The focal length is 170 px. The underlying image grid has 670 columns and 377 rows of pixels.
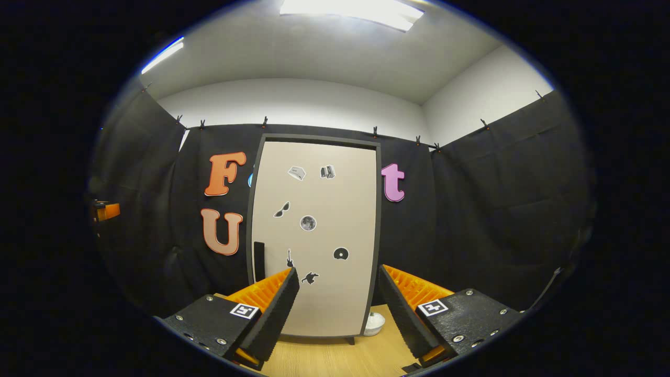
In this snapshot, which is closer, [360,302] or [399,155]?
[360,302]

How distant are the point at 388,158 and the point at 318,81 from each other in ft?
5.220

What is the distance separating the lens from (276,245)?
1.441ft

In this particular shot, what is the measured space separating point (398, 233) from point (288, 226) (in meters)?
0.861

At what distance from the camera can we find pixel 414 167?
117.3cm

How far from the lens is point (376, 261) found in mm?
470

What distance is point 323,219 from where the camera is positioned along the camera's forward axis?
473 mm

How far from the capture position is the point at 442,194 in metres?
1.115

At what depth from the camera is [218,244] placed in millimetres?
824

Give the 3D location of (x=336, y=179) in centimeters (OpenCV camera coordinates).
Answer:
(0.0, -4.6, 50.3)

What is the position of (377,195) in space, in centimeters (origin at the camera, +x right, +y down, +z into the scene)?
(12.9, 0.9, 51.1)

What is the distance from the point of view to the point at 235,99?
1.468 m

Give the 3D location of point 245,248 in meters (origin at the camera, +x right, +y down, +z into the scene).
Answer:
(-0.557, 0.391, 0.853)

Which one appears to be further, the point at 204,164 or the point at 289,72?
the point at 289,72

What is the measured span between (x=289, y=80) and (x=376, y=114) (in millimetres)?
1253

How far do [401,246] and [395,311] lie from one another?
3.652ft

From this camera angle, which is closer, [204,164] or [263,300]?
[263,300]

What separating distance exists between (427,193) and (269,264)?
119.9 cm

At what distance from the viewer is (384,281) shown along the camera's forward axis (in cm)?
11.9

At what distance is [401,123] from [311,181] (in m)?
1.876

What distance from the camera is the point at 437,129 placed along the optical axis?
1.717 meters

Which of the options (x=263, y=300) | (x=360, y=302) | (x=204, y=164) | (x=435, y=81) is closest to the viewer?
(x=263, y=300)

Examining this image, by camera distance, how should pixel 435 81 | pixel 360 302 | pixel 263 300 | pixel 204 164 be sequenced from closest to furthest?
pixel 263 300 → pixel 360 302 → pixel 204 164 → pixel 435 81
